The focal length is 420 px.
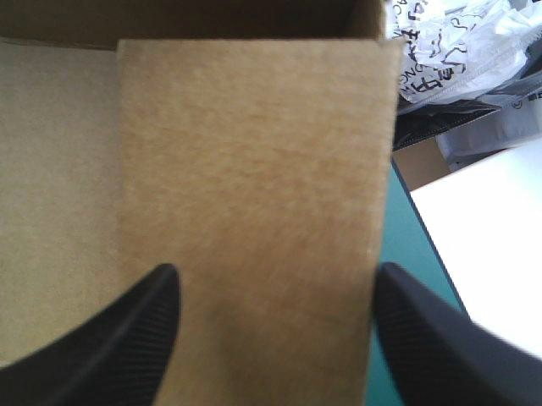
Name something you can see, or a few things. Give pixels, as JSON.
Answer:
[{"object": "printed plastic bag", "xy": [450, 52]}]

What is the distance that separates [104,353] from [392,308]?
0.067m

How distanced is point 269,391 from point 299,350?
0.020m

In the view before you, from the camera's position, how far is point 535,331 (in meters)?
0.331

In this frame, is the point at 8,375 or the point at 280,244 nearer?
the point at 8,375

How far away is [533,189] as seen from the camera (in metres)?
0.345

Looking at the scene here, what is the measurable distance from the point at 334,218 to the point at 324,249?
10mm

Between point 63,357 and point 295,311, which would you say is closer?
point 63,357

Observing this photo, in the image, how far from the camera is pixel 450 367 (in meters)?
0.075

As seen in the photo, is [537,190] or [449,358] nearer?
[449,358]

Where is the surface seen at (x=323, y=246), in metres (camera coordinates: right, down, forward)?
(0.016, 0.019, 0.123)

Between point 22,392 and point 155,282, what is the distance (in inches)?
1.72

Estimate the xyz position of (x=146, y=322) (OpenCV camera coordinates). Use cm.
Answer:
(-2.8, 3.1, 9.4)

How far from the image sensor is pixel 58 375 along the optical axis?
0.221 ft

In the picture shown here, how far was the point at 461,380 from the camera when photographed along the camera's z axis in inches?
2.77

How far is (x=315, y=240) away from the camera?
124 mm

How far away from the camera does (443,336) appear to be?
81 mm

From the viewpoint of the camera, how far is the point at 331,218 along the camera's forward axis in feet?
0.397
